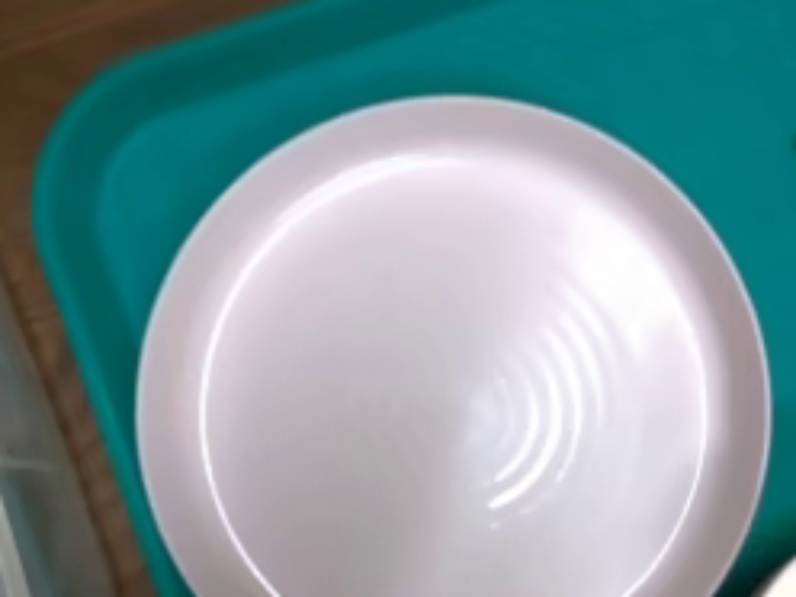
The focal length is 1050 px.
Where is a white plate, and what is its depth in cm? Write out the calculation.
Location: (457, 361)
Opposite edges: (139, 412), (768, 412)
Size in pixels = 768 − 139 = 629 px
Real size ≈ 18.5 cm
Distance from the camera = focal length × real size / size in pixels = 1050 × 18.5 / 629 = 30.9 cm
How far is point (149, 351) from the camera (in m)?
0.297
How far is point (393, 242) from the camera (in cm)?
32.0
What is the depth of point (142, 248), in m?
0.322
